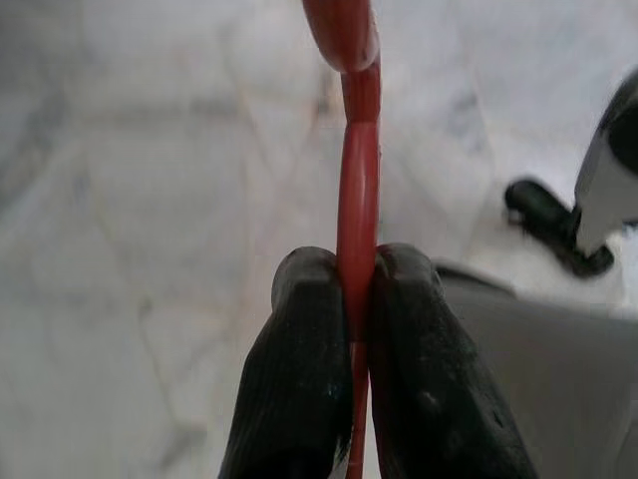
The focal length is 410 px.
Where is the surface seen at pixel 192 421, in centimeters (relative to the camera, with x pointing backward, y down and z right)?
(-65.8, 29.4, -21.0)

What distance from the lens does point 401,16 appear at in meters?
0.686

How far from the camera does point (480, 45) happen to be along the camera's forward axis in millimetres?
669

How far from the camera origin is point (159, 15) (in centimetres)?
83.8

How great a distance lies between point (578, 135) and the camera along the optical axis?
64.0 centimetres

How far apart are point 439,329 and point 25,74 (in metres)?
1.121

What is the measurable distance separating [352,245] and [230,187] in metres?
0.637

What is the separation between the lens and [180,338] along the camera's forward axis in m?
0.674

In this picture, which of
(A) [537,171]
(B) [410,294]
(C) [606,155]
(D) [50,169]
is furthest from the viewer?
(D) [50,169]

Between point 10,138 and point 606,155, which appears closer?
point 606,155

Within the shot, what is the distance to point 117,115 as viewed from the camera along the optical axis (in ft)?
2.737

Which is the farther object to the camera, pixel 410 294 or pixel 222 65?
pixel 222 65

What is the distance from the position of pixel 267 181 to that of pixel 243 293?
192 mm

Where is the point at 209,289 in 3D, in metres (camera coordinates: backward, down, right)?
(-0.675, 0.082, -0.186)

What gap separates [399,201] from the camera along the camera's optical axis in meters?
0.655

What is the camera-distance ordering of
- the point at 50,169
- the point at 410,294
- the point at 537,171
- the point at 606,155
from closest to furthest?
the point at 410,294 → the point at 606,155 → the point at 537,171 → the point at 50,169

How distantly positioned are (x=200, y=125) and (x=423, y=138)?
0.394 m

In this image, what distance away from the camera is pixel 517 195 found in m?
0.625

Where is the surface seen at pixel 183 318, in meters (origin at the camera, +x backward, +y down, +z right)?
(-0.677, 0.130, -0.230)

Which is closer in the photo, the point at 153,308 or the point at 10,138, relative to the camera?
the point at 153,308

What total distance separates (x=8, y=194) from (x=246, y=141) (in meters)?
0.564

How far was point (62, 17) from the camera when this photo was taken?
2.892 ft

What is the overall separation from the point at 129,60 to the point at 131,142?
0.188 metres
